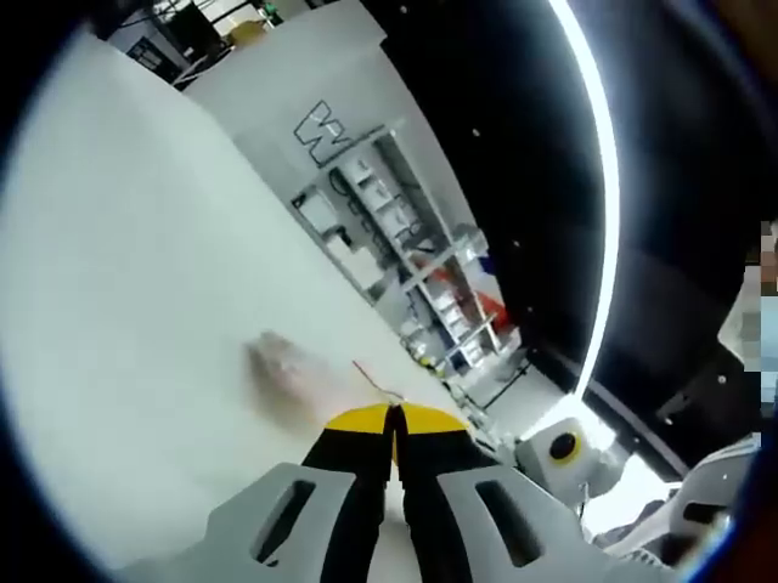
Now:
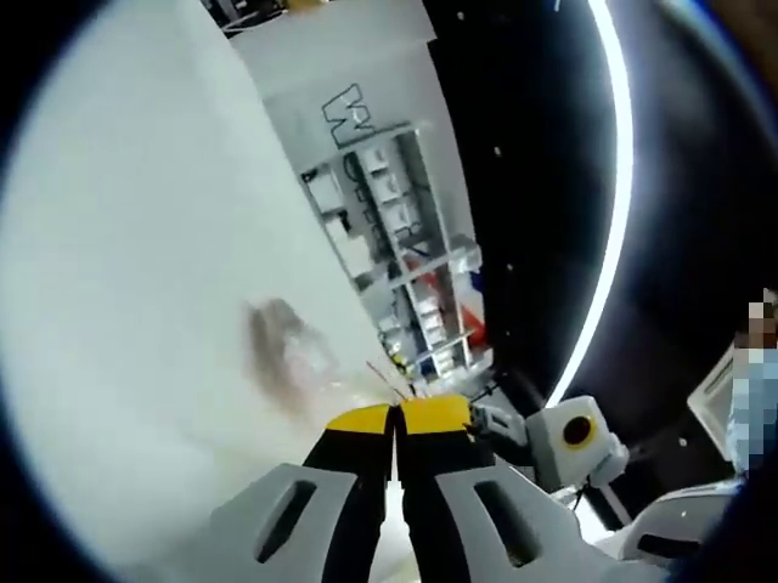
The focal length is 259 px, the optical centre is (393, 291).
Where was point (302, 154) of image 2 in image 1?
[286, 182]
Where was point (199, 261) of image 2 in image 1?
[187, 328]
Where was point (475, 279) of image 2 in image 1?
[486, 264]
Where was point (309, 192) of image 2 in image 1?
[302, 217]
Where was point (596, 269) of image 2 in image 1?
[600, 228]
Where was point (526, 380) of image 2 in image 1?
[557, 352]
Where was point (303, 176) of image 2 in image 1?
[293, 203]
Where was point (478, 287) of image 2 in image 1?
[490, 270]
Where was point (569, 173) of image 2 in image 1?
[551, 137]
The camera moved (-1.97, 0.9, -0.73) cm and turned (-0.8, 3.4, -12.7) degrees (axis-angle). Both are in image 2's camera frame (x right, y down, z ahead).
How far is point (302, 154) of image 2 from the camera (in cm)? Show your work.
In image 1: (286, 182)
Lens distortion: too large to triangulate
Depth by eye ≈ 234.1 cm
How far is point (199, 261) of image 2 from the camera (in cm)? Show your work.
In image 1: (187, 328)
Lens distortion: too large to triangulate
Depth by eye ≈ 11.3 cm
